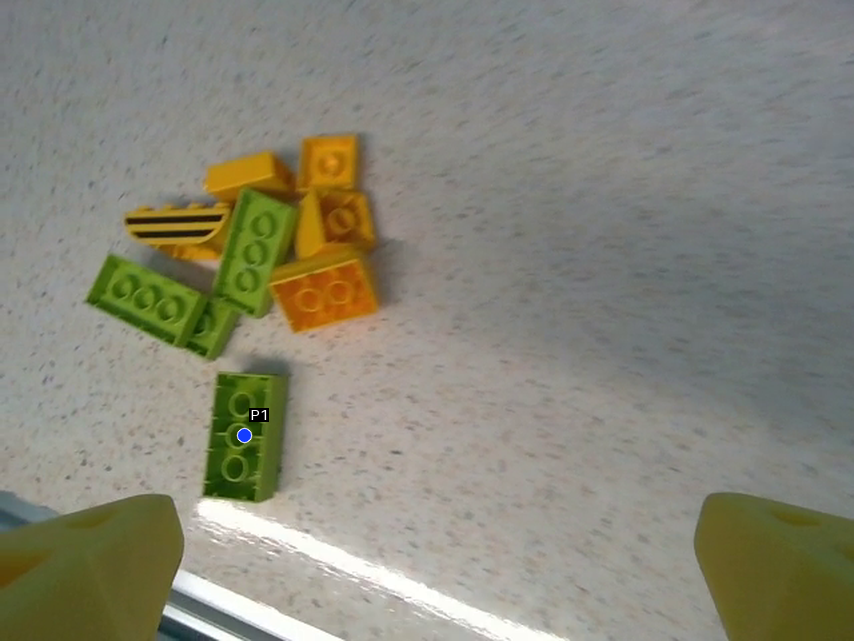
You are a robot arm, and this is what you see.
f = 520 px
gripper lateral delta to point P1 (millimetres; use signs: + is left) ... +98
